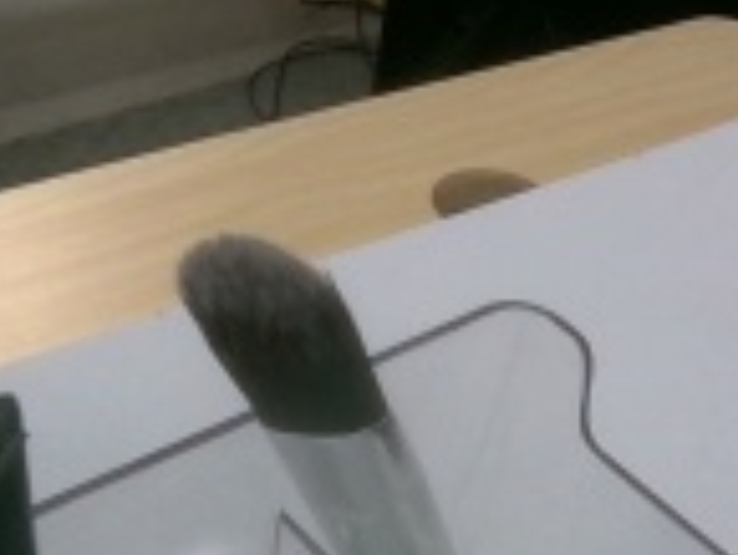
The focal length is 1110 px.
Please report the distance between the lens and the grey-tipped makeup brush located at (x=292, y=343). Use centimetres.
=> About 11.4 cm.
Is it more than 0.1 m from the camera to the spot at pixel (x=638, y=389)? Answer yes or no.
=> Yes.
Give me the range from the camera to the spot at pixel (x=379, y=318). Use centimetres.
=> Close to 31.2 cm.
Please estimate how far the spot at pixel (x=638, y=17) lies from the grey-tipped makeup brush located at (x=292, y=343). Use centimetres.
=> Around 131.7 cm, point to point.
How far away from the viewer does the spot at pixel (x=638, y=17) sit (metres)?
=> Looks like 1.349 m.
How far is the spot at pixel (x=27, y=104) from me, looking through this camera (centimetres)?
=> The camera is 163.2 cm from the spot at pixel (x=27, y=104).
